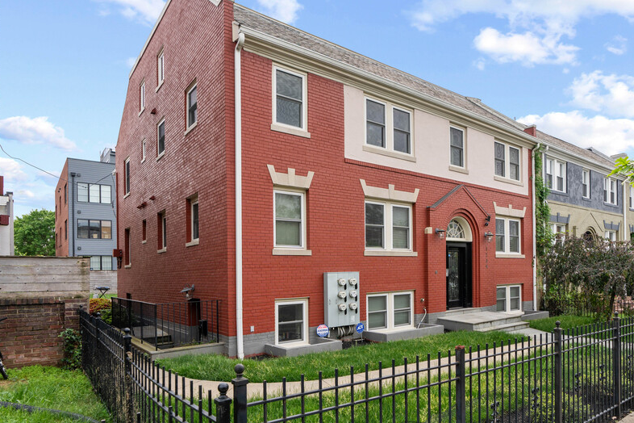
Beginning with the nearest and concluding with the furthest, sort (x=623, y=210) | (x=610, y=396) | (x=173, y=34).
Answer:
(x=610, y=396) < (x=173, y=34) < (x=623, y=210)

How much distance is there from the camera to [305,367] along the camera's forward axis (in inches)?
364

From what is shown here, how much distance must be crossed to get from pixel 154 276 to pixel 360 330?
24.6ft

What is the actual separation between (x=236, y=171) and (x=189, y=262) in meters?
3.65

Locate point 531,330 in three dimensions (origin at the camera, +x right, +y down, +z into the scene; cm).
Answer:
(664, 368, 1493)

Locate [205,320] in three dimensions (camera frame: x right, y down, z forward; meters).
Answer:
(-2.68, 2.62, 12.23)

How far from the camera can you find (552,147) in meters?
20.6

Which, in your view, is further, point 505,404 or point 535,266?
point 535,266

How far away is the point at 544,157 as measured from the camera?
20.8 metres

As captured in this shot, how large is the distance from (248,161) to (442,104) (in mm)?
7099

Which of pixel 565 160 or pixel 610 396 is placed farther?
pixel 565 160

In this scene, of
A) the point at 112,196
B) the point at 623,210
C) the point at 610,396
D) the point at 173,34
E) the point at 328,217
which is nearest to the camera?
the point at 610,396

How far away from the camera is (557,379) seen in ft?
18.2

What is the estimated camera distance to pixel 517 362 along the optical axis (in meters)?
5.26

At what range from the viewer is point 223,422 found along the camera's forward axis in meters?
3.11

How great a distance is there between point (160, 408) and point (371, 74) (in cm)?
1144

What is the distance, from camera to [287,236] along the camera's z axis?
40.6ft

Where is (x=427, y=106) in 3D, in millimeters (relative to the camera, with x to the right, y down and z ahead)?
(3473, -3319, 15312)

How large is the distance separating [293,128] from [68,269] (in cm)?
582

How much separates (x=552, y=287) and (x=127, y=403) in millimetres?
16678

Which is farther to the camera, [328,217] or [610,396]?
[328,217]

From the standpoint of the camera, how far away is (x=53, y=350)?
34.1 feet

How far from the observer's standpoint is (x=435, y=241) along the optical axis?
600 inches
